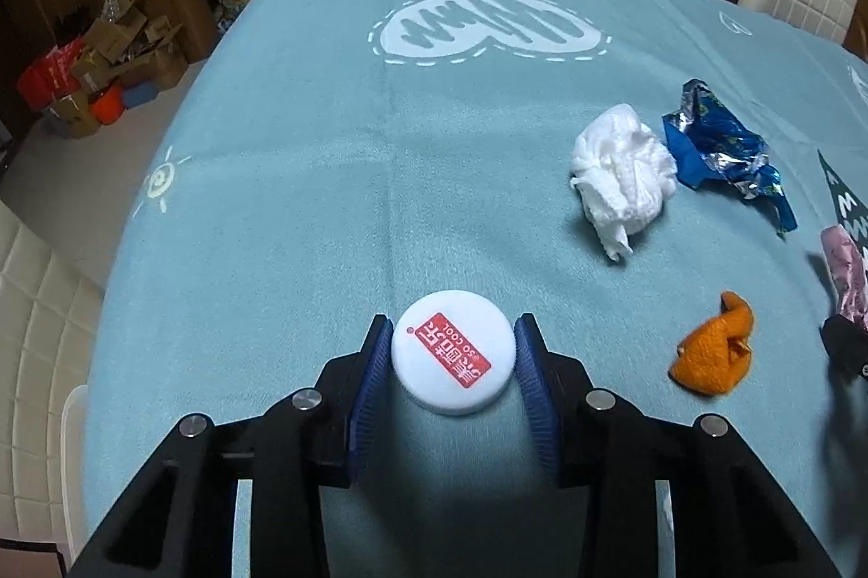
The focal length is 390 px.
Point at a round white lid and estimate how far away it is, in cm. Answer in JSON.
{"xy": [452, 341], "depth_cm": 11.4}
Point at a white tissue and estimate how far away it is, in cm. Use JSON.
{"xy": [624, 171], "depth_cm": 13.3}
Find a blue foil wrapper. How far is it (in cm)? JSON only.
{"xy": [707, 143], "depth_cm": 15.7}
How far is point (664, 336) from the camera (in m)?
0.129
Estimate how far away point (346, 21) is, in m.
0.247
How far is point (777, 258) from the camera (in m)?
0.146
